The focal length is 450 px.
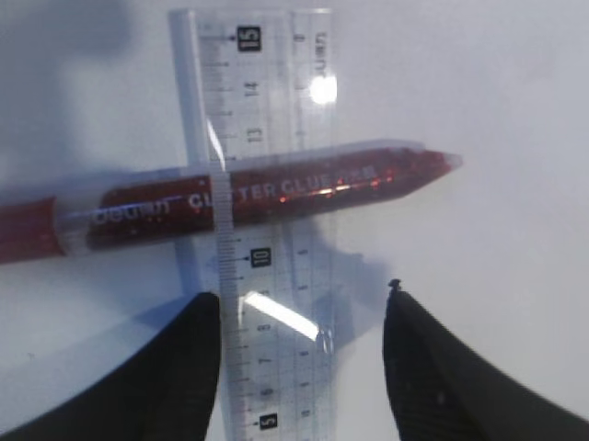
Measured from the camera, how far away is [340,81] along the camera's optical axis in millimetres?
116

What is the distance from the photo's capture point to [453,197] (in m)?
0.131

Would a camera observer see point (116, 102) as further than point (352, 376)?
No

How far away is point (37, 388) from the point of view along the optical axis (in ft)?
0.382

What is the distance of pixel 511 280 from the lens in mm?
141

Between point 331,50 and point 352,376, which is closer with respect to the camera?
point 331,50

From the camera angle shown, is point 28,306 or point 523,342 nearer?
point 28,306

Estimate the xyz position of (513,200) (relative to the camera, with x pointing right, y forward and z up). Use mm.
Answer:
(65, 136, 1)

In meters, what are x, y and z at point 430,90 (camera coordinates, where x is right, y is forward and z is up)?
(0.036, 0.122, 0.031)

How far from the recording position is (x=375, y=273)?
13.1cm

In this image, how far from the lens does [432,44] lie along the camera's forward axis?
12.0cm

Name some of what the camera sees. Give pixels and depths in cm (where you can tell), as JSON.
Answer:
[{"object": "clear ruler", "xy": [262, 110]}, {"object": "red glitter glue pen", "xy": [277, 188], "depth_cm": 10.6}]

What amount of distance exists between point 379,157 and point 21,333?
0.099 metres

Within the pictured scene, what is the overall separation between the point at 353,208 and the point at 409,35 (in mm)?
47

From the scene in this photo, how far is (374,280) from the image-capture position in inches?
5.16

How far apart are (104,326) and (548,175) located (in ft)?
0.434

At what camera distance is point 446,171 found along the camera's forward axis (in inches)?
4.66

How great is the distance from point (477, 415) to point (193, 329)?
56mm
